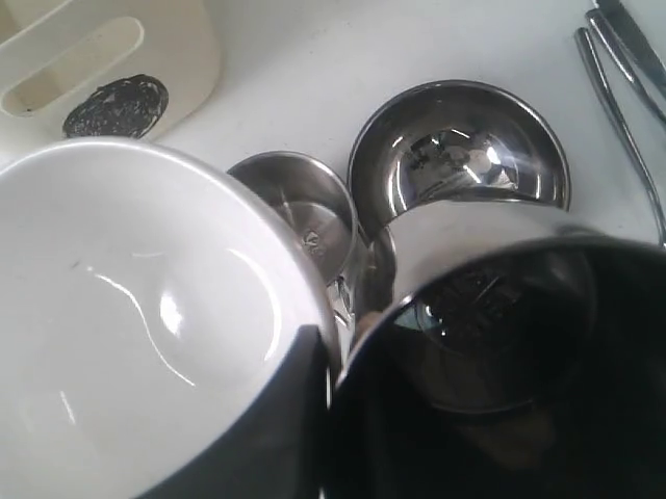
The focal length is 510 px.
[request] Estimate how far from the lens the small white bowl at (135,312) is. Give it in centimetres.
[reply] 15.6
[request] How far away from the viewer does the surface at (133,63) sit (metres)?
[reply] 0.295
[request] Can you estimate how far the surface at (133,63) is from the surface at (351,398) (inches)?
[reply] 10.3
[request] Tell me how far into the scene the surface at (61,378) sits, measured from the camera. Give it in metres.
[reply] 0.151
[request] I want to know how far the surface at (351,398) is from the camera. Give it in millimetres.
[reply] 97
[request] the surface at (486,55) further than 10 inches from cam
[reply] Yes
